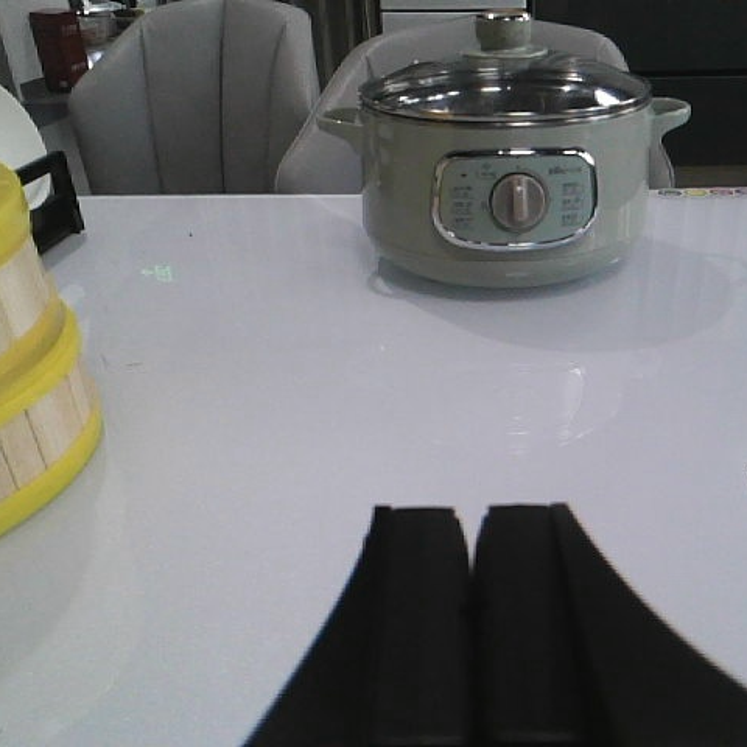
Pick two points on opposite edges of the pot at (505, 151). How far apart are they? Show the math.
True size ~ 26.3 cm
Edge pixels: (364, 85), (637, 237)
Size in the image = sqrt((637 - 364)**2 + (237 - 85)**2) = 312 px
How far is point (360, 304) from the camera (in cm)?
60.6
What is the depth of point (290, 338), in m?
0.557
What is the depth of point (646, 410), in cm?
46.0
